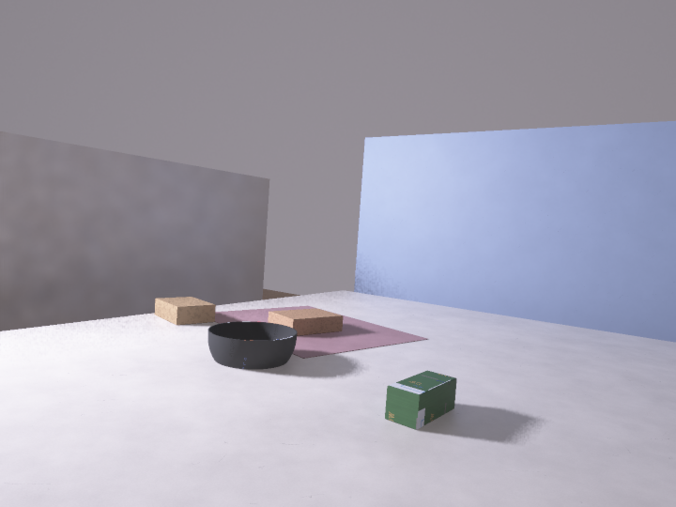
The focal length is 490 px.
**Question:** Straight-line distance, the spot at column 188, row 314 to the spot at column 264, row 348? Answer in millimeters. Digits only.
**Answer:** 244

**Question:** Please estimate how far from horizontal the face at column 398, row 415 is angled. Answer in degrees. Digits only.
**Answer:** 90

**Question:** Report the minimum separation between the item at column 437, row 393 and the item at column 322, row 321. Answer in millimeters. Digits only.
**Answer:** 261

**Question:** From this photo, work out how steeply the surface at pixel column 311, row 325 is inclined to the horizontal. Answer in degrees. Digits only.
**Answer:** 90

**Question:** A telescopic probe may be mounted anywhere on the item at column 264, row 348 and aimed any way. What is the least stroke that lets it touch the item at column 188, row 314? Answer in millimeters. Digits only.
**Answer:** 146

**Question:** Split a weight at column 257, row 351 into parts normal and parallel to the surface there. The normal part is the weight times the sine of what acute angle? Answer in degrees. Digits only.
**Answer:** 7

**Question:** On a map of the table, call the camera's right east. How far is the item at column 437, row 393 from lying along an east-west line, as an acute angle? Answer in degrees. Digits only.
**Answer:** 51

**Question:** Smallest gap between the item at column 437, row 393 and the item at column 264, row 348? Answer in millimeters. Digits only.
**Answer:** 152

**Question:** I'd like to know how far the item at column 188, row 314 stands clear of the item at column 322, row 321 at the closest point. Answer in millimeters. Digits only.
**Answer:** 83

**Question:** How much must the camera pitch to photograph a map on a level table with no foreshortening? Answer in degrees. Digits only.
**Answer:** 87

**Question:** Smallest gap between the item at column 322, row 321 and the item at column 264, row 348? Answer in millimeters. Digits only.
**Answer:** 74

